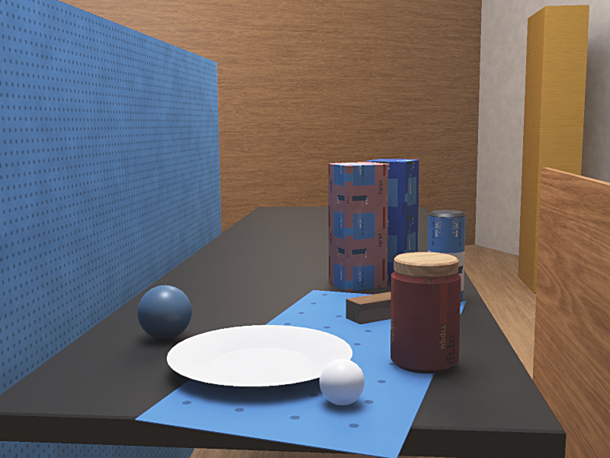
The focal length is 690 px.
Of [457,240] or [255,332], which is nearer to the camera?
[255,332]

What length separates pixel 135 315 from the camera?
97.0cm

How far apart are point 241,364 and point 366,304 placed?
0.737ft

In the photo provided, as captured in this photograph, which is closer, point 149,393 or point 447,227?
point 149,393

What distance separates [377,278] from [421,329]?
1.288 feet

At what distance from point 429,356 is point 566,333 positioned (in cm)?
129.0

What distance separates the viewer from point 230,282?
3.844 feet

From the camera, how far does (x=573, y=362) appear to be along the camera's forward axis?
1.795 m

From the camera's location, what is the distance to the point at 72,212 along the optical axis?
45.08 inches

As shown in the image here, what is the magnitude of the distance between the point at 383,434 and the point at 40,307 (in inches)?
25.47

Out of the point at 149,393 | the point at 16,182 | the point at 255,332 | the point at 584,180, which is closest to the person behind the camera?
the point at 149,393

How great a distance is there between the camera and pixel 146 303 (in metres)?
0.837

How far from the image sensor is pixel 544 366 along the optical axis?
2.095 metres

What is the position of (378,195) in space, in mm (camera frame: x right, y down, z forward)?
(117, -54, 1091)

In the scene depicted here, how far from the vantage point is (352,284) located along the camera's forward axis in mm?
1094

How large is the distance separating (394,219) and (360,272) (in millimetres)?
116

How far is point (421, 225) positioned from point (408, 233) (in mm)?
649

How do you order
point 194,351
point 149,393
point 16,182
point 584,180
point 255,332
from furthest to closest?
point 584,180
point 16,182
point 255,332
point 194,351
point 149,393

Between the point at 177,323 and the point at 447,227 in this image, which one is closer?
the point at 177,323

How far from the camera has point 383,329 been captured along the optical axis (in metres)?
0.891

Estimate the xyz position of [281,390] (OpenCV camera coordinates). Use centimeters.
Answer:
(-2.3, 16.1, 69.0)

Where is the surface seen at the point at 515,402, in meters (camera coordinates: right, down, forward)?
(0.201, 0.165, 0.657)

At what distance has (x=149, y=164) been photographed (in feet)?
5.052
